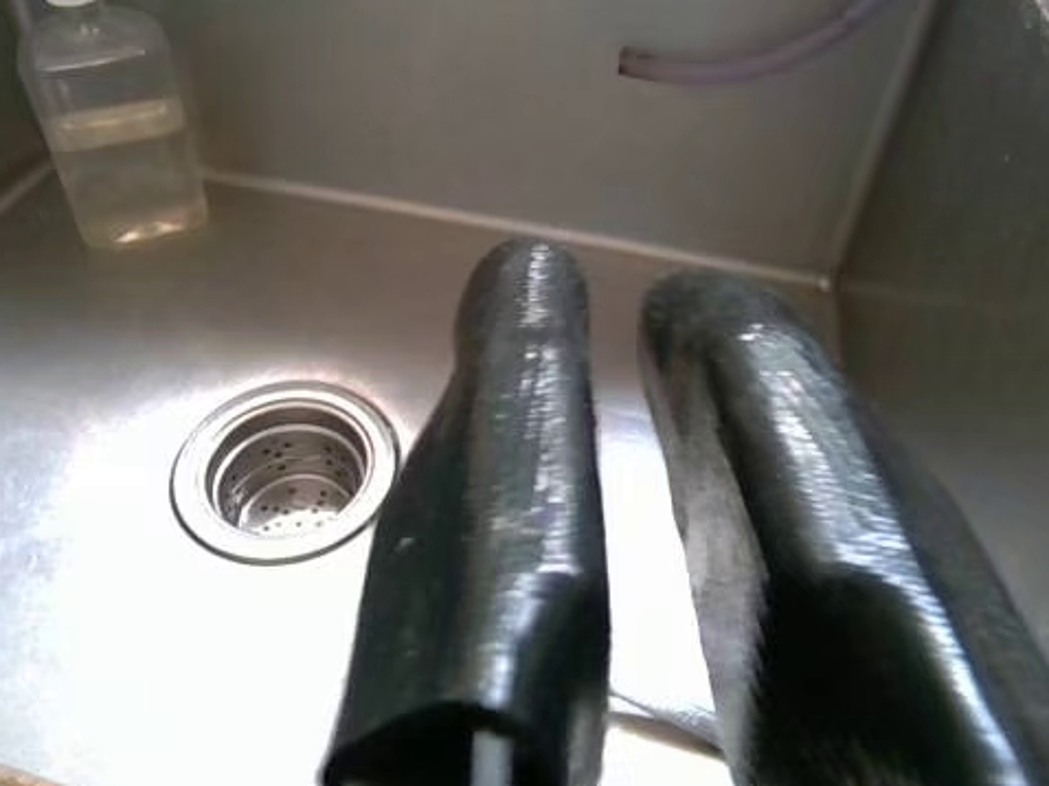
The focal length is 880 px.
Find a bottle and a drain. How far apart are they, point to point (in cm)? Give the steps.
Bottle: at (115, 95), depth ≈ 47.4 cm
Drain: at (284, 470), depth ≈ 43.2 cm
Gap in the image plane ≈ 21.7 cm
Depth gap = 47.4 - 43.2 = 4.2 cm
Distance = √(gap in the image plane² + depth gap²) = √(21.7² + 4.2²) = 22.1 cm
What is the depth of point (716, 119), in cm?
46.1
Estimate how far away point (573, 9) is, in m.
0.446
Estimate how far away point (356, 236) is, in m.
0.544
